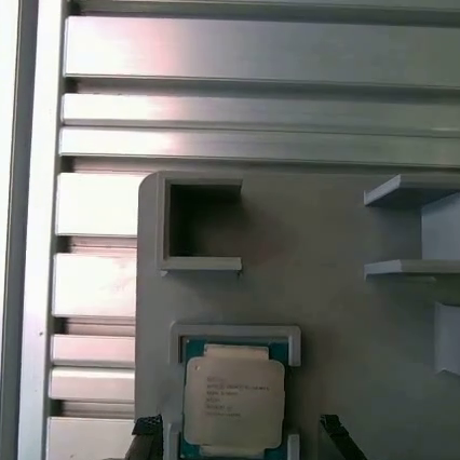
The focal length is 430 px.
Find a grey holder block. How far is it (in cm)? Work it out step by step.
Location: (447, 202)
Edge pixels: (422, 174), (424, 273)
Size in pixels = √((424 - 422)² + (273 - 174)²) = 99 px
Physical size ≈ 3.8 cm
Distance from the camera = focal length × physical size / size in pixels = 430 × 3.8 / 99 = 16.5 cm
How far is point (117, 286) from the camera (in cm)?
21.0
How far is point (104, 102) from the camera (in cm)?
21.4
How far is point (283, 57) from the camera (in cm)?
21.3
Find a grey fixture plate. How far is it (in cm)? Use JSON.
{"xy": [306, 237], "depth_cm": 20.4}
